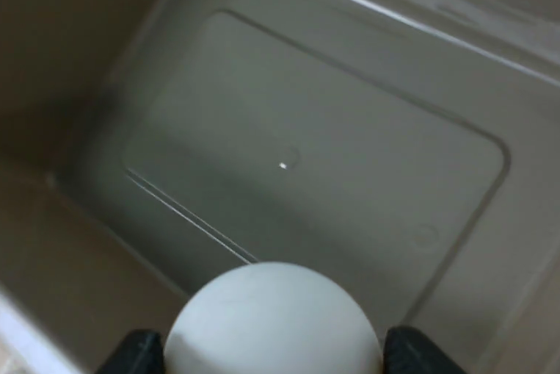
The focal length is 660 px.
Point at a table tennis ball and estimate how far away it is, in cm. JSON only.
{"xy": [271, 345], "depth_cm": 10.6}
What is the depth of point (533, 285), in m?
0.252
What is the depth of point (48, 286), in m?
0.263
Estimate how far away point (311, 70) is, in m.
0.317
